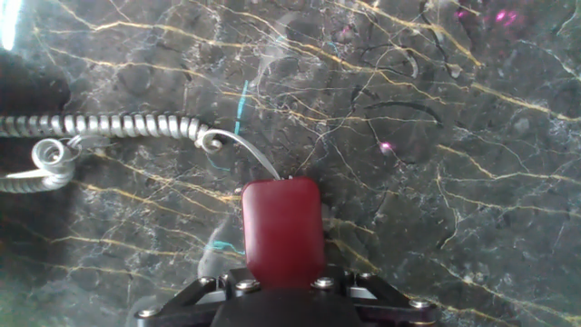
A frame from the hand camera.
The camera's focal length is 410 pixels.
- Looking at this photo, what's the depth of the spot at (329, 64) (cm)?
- It's 23.8 cm away.
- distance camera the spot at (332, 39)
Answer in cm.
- Its depth is about 23.4 cm.
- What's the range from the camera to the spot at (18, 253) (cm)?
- Its depth is about 28.0 cm.
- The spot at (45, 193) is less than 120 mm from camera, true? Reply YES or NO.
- NO
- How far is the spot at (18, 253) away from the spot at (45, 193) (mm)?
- It's about 53 mm.
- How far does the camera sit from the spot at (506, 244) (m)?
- Around 0.271 m.
